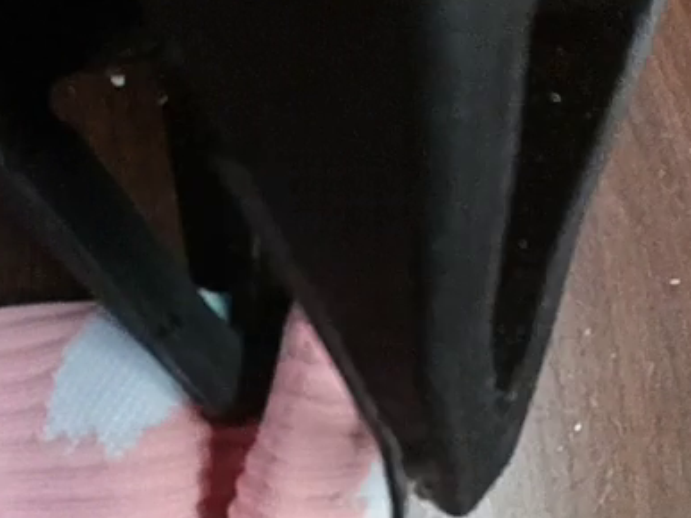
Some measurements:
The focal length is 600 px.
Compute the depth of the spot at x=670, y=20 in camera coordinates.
0.166 m.

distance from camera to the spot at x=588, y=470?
0.120 m.

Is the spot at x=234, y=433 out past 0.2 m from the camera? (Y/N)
N.

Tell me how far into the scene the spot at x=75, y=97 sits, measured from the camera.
0.105 m.

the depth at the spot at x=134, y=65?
0.109 m.

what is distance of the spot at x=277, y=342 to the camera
0.099 m.

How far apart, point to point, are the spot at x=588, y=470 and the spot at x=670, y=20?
0.141 m.

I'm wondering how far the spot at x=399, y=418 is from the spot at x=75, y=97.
0.090 m.

